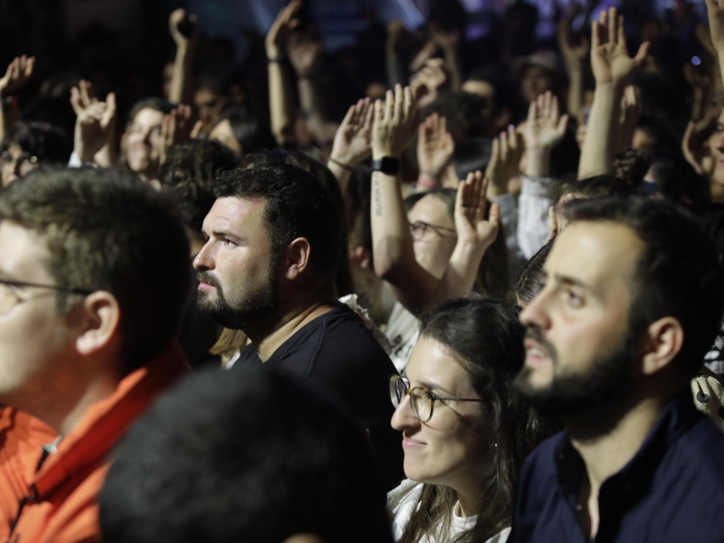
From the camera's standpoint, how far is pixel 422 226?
398 cm

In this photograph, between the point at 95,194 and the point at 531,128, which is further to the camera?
the point at 531,128

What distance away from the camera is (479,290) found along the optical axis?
3845mm

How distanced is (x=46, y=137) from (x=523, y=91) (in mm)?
4341

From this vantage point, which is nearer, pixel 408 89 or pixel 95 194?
pixel 95 194

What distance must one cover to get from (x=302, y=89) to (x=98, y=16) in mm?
5113

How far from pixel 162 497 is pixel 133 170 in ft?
13.5

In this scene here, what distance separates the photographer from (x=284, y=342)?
2803 millimetres

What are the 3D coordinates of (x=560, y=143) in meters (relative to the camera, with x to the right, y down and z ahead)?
(1.04, -0.67, 4.73)

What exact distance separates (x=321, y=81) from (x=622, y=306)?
6815 millimetres

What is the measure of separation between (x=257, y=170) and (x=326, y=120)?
4.33m

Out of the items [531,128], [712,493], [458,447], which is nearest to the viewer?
[712,493]

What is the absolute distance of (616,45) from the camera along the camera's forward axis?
162 inches

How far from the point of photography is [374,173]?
3815 millimetres

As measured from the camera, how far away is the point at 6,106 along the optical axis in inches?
212

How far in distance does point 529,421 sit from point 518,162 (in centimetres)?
267

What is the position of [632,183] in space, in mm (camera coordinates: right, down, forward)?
(1105, -358, 3690)

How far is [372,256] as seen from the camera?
4.45 m

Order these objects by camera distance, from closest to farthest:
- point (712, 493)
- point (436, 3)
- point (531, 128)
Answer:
point (712, 493) → point (531, 128) → point (436, 3)

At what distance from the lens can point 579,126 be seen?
5888 millimetres

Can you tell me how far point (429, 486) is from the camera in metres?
2.38

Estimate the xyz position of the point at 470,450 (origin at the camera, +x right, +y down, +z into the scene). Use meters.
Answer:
(0.26, 0.43, 2.16)
